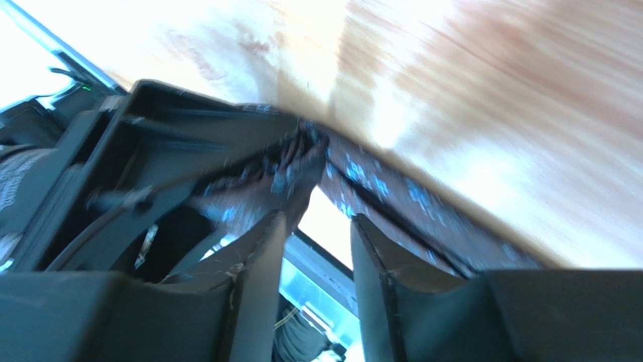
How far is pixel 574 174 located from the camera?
0.094 meters

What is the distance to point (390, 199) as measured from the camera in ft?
0.532

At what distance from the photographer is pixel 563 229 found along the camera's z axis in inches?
4.37

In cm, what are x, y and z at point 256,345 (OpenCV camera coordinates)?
(-1.7, 4.5, 8.8)

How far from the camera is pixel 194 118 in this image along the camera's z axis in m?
0.166

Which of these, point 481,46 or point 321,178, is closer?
point 481,46

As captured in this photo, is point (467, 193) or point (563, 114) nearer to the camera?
point (563, 114)

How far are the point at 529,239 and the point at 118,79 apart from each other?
442 mm

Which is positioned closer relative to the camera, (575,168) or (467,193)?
(575,168)

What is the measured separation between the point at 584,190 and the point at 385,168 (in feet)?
0.249

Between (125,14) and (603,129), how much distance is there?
283 millimetres

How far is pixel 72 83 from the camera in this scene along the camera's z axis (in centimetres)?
47.1

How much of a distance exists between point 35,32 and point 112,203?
623mm

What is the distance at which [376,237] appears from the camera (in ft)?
0.352

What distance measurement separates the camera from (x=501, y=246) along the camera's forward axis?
13.5 centimetres

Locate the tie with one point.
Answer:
(392,197)

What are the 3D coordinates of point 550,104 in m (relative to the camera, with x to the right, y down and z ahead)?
(0.062, -0.020, 0.085)

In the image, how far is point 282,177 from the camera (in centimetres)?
15.3
